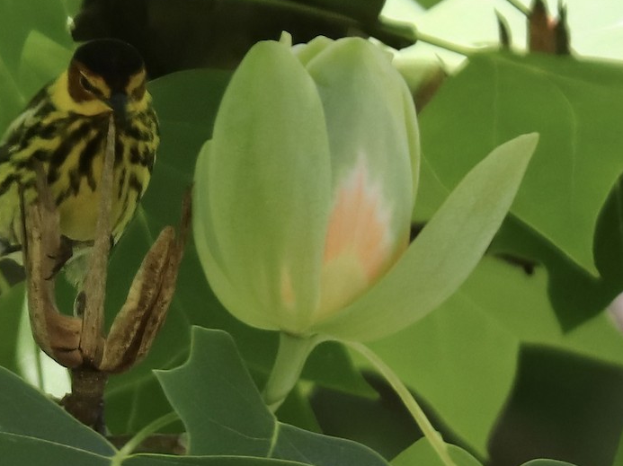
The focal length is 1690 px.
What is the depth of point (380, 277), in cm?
29.1
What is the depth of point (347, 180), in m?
0.285
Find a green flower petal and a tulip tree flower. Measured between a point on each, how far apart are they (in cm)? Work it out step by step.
Green flower petal: at (266, 192), depth ≈ 28.1 cm
Tulip tree flower: at (333, 199), depth ≈ 28.4 cm
Gap across the image ≈ 1.2 cm
Depth gap = 28.4 − 28.1 = 0.3 cm
Straight-line distance = √(gap across the image² + depth gap²) = √(1.2² + 0.3²) = 1.2 cm
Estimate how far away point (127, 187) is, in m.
0.379
